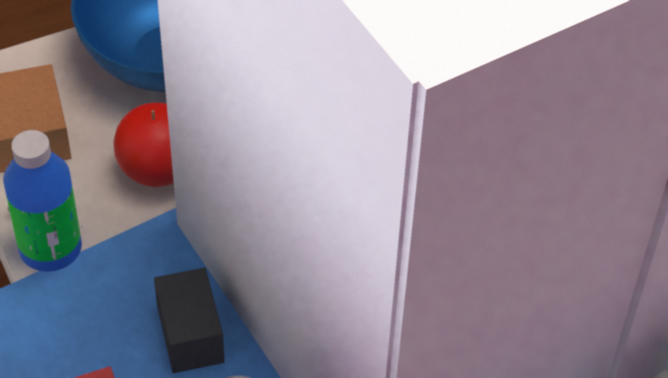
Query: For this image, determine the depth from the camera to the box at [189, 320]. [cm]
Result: Close to 128 centimetres.
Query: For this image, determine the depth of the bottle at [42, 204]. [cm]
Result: Close to 129 centimetres.
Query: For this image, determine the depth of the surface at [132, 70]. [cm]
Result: Close to 142 centimetres.
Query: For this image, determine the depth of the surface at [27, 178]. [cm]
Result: Close to 128 centimetres.
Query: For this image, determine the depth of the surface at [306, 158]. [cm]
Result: Close to 103 centimetres.
